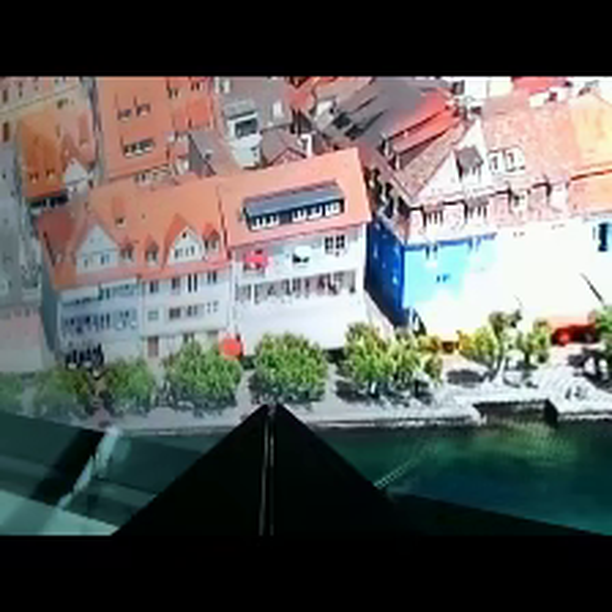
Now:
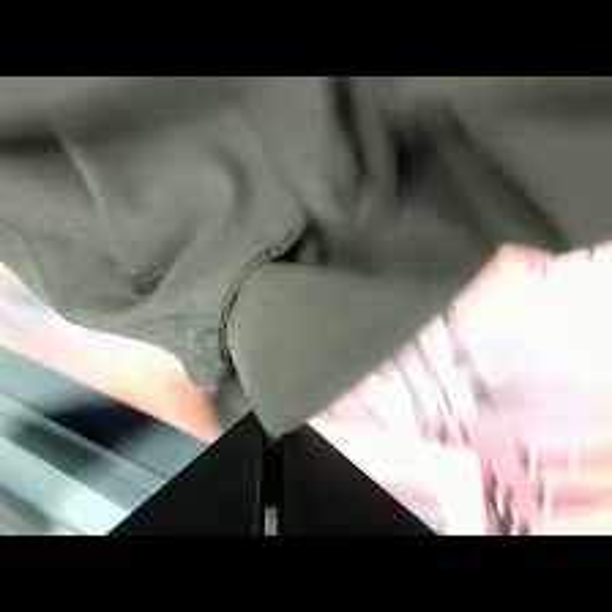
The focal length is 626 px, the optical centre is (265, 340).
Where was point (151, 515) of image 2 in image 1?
on the gripper
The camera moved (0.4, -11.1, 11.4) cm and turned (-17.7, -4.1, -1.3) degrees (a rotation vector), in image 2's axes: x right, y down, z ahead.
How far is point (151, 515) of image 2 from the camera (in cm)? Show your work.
In image 1: it moves with the camera, so can't triangulate
Estimated depth ≈ 14.2 cm
